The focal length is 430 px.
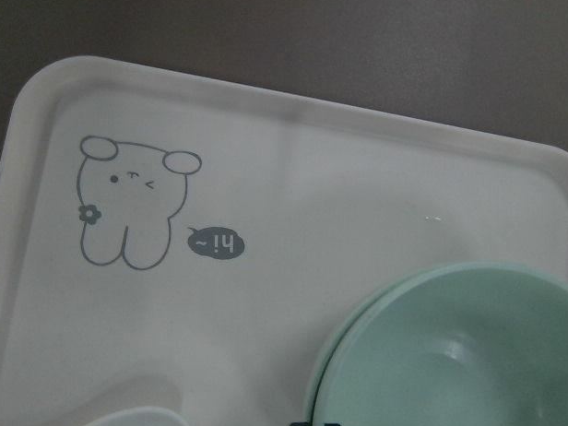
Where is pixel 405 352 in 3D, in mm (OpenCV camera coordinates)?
(56, 65, 198)

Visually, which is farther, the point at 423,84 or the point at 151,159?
the point at 423,84

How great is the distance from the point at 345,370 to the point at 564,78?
216 mm

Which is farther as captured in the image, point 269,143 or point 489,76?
point 489,76

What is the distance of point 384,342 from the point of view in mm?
193

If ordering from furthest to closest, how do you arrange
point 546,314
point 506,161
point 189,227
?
point 506,161 → point 189,227 → point 546,314

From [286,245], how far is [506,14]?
191mm

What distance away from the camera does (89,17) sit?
0.223 meters

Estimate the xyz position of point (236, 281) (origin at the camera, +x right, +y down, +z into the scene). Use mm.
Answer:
(-24, 35, 217)

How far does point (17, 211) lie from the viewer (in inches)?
8.06

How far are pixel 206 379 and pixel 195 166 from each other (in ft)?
0.349

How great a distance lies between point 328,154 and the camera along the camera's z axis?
230mm

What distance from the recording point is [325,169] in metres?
0.229

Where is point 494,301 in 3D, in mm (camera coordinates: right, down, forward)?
(92, 39, 187)

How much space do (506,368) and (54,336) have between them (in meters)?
0.214

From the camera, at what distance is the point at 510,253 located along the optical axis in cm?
23.7

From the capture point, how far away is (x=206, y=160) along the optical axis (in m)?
0.221

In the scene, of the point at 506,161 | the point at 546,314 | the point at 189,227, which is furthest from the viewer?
the point at 506,161

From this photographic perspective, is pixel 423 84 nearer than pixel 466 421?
No

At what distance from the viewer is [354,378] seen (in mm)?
188

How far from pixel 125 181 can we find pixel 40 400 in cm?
11.1

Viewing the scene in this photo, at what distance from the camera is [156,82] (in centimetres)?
22.0

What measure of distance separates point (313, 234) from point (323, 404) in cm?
8.6
